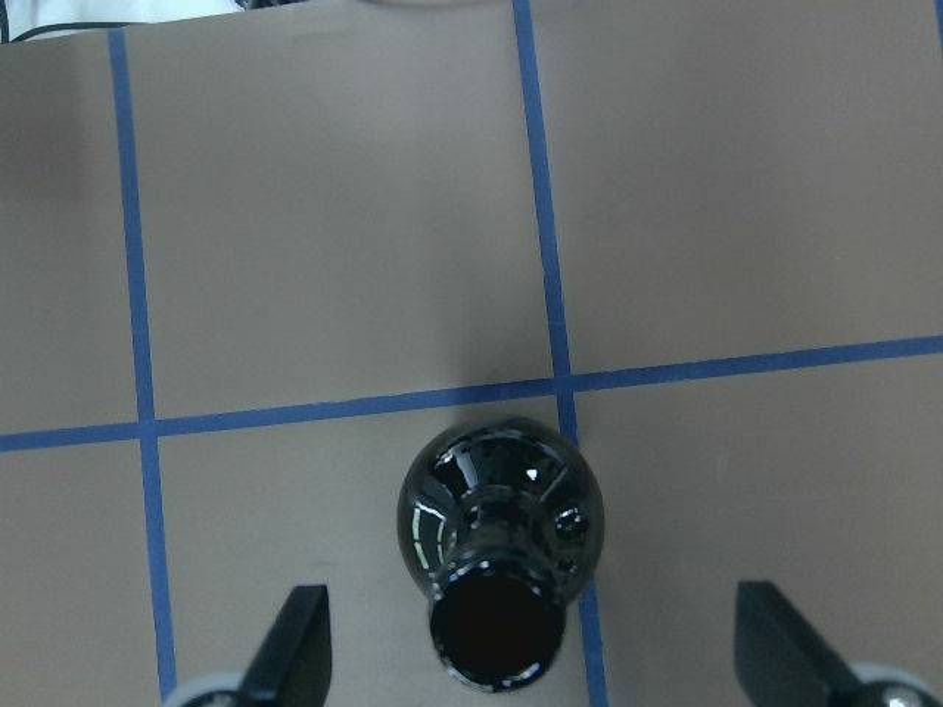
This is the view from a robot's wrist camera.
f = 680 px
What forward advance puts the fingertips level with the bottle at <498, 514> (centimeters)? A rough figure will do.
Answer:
2
